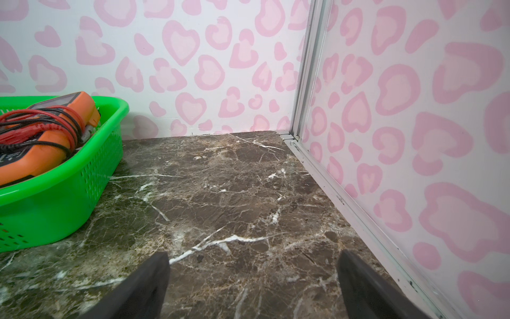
What's the z-distance of the basket near (55, 198) from the camera? [inches] A rough figure will do. Number only.
Answer: 7
pointing at the orange multimeter near (41, 149): required horizontal and vertical move
[inches] A rough figure will do. Number only. Count right and down as positive.
Answer: (-8, -1)
Please tell me the depth of the orange multimeter near (41, 149) as seen from the camera. [inches] A rough figure will do. Number only.
Answer: 7
